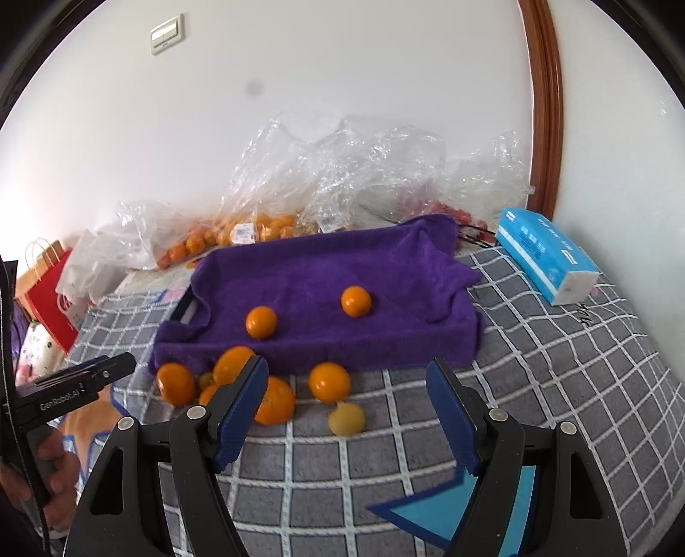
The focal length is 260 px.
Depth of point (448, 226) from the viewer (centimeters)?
37.3cm.
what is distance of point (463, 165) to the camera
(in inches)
17.5in.
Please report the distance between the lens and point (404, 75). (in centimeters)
36.5cm.
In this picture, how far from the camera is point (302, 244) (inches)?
14.9in.
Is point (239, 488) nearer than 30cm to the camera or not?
Yep.
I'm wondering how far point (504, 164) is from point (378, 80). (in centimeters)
27.8cm.
